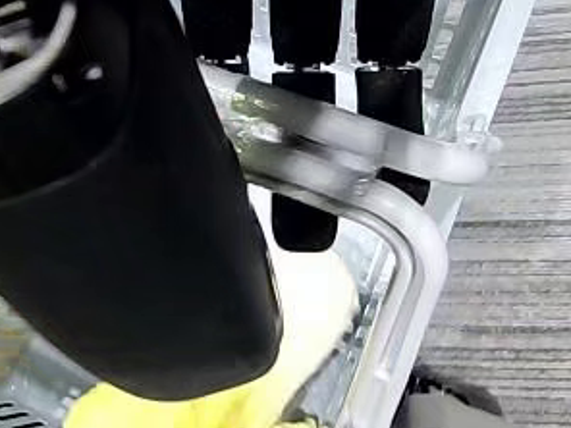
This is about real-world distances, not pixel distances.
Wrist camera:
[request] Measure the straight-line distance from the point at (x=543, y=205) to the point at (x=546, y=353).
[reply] Estimated: 5.5 in.
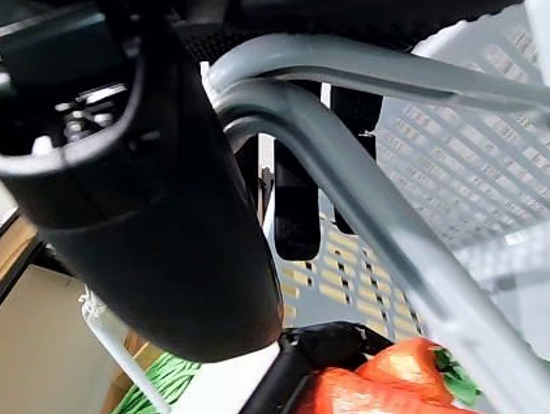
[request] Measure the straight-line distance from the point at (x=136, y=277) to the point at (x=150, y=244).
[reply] Estimated: 0.3 in.
